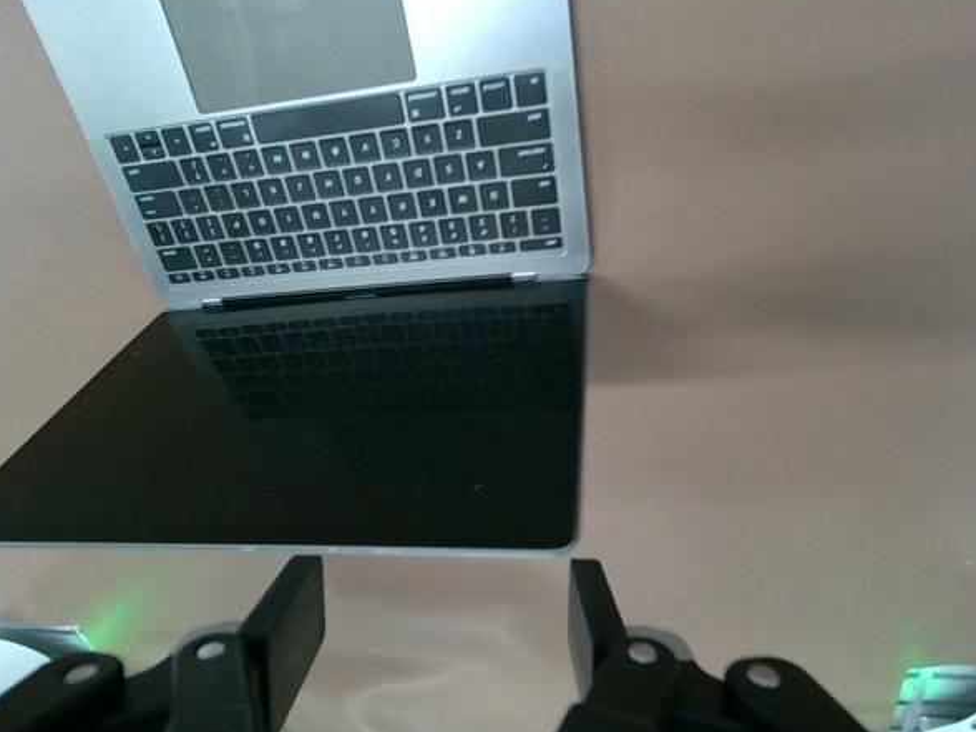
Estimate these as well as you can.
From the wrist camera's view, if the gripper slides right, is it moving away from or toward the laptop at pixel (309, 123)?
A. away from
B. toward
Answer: A.
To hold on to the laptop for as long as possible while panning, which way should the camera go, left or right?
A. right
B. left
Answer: B.
